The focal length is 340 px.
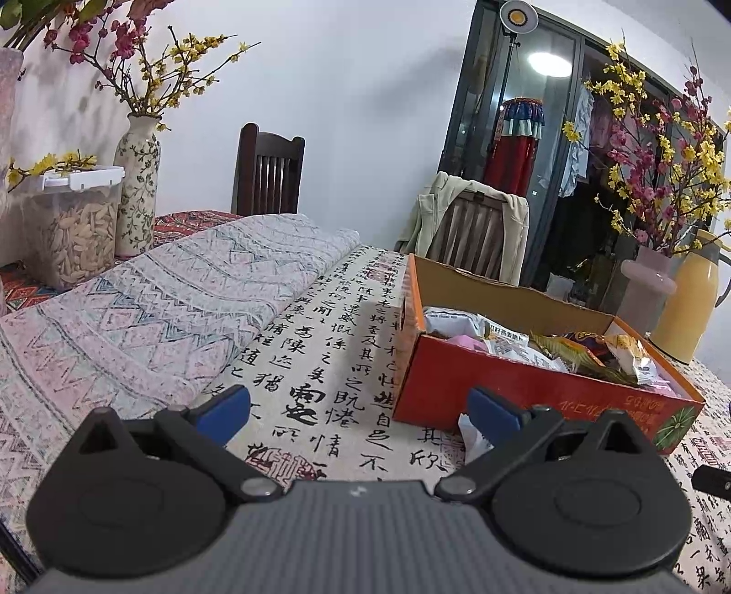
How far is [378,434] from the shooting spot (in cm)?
21.4

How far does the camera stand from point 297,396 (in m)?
0.231

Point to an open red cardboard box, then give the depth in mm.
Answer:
(516, 389), 204 mm

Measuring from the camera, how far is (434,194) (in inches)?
53.33

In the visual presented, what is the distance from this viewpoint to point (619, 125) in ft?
1.635

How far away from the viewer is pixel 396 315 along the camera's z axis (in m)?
0.404

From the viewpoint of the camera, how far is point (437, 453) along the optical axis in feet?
0.677

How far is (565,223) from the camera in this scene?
2.829 metres

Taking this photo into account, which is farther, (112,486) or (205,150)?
(205,150)

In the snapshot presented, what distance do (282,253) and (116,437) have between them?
0.427 meters

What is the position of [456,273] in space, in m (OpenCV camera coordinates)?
(0.118, -0.037, 0.406)

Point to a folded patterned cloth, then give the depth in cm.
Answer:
[160, 301], 28.8 cm

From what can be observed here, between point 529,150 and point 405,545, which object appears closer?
point 405,545

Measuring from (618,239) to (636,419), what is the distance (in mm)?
3774

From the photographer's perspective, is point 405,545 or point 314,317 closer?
point 405,545

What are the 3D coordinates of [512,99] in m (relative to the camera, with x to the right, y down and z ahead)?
(0.703, -0.941, 1.260)

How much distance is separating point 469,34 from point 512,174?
1.100 m

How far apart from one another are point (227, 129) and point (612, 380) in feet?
2.876

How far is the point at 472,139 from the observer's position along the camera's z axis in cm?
181.3
